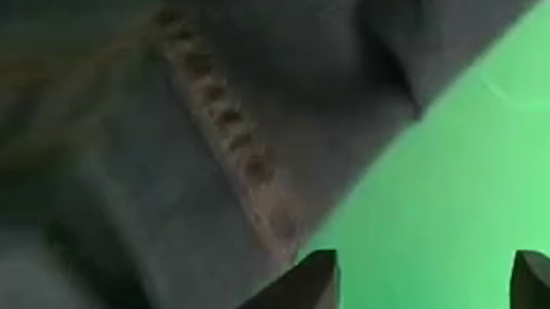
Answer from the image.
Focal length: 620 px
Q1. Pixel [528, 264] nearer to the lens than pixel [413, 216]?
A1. yep

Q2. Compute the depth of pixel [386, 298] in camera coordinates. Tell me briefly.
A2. I'd estimate 17.8 centimeters.

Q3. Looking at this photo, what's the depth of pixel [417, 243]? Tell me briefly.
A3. The camera is 18.1 centimeters from pixel [417, 243].

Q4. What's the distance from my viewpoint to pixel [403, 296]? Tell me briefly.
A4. Maybe 17.8 centimeters.

